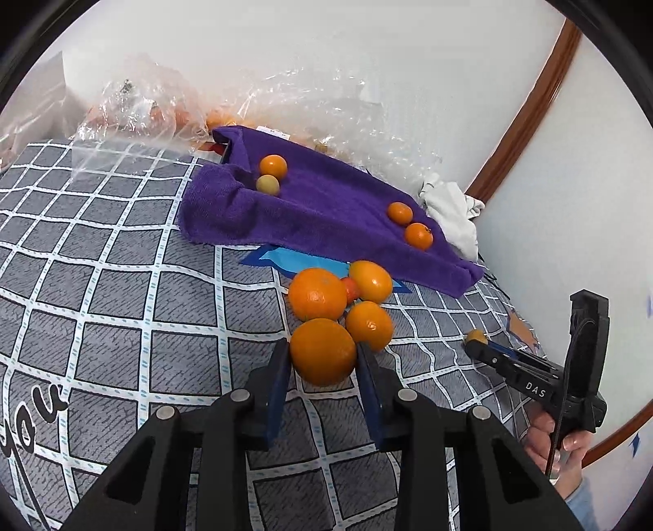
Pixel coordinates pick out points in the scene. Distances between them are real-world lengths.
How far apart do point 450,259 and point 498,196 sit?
0.516 meters

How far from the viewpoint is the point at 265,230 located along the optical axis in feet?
0.623

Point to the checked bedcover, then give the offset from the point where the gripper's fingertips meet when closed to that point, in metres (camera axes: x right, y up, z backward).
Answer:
(123, 311), offset (-0.107, 0.020, 0.027)

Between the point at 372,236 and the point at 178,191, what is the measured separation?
0.181 metres

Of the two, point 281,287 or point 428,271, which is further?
point 428,271

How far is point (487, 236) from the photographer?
646 mm

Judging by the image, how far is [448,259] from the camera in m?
0.333

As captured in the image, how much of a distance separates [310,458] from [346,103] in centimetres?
53.5

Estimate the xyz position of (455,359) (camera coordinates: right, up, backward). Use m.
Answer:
(0.132, -0.075, -0.217)

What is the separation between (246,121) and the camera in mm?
332

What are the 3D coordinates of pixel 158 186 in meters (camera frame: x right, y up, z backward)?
(-0.148, 0.087, -0.179)

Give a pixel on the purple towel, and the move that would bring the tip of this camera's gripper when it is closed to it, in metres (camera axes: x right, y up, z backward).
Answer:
(327, 204), offset (0.006, 0.132, -0.169)

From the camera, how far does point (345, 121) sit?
417 millimetres

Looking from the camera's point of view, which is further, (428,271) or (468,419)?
(428,271)

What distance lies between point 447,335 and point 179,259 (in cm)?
25.3

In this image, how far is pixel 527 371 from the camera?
14.6cm

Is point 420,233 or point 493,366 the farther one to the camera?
point 420,233

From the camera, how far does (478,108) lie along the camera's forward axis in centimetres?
46.1

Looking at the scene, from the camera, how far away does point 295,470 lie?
93 millimetres

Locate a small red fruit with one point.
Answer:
(351, 288)
